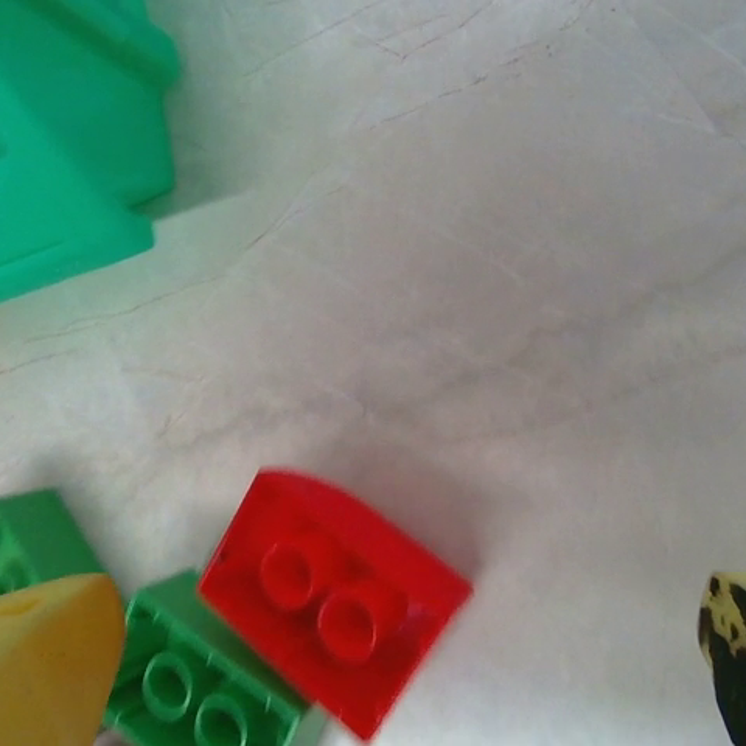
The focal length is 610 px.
is the green lego at [22, 543] more right than the gripper fingers
No
Would moving the gripper 4 centimeters in its pointing direction leave it still before the green lego at [22, 543]?
Yes
